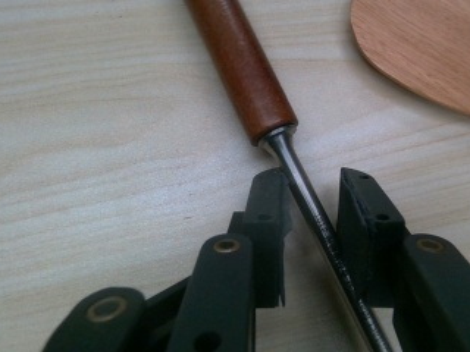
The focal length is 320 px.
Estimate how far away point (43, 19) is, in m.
0.117
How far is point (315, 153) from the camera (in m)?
0.116
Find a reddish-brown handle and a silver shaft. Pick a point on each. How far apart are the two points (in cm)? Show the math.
Reddish-brown handle: pixel (256, 91), depth ≈ 10.2 cm
Silver shaft: pixel (276, 141), depth ≈ 8.9 cm
Offset in the image plane ≈ 1.9 cm
Depth offset = 10.2 − 8.9 = 1.3 cm
Straight-line distance = √(offset in the image plane² + depth offset²) = √(1.9² + 1.3²) = 2.3 cm
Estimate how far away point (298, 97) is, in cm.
11.9
